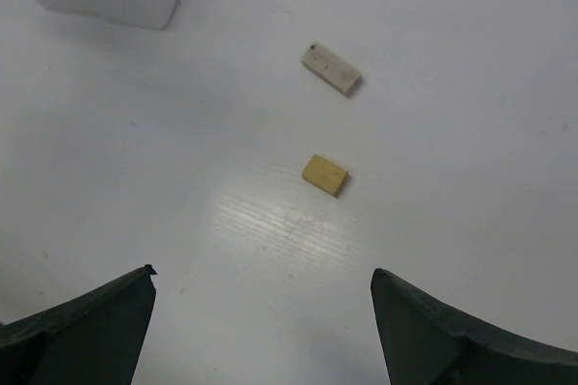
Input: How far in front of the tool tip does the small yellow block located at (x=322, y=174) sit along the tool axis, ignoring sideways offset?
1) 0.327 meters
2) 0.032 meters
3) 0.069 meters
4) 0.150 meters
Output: 4
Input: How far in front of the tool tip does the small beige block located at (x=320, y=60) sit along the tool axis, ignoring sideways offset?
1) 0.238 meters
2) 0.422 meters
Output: 1
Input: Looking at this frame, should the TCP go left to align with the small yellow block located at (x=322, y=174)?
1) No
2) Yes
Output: 1
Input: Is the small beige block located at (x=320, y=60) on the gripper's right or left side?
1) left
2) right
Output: 2
